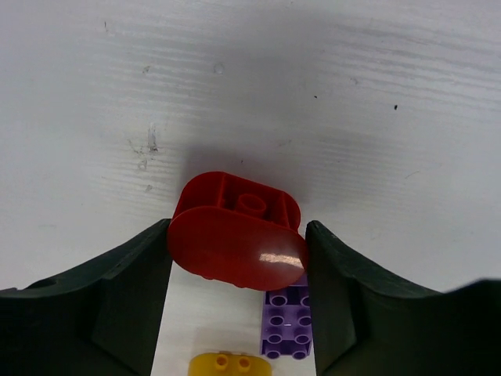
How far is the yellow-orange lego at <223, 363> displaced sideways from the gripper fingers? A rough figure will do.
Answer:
0.01 m to the left
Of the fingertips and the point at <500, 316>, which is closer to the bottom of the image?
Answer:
the point at <500, 316>
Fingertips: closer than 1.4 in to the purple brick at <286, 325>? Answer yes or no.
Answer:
no
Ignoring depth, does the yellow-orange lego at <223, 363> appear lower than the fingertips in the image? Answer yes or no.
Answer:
yes
